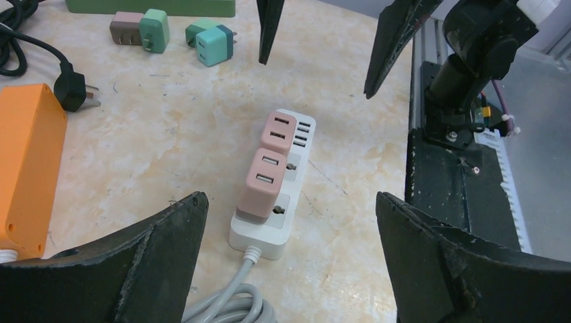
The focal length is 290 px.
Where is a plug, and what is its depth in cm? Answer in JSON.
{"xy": [76, 97], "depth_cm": 29.6}
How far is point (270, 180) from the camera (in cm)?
21.0
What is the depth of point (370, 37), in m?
0.542
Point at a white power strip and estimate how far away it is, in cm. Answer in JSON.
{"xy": [266, 235], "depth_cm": 23.1}
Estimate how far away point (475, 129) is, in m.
0.390
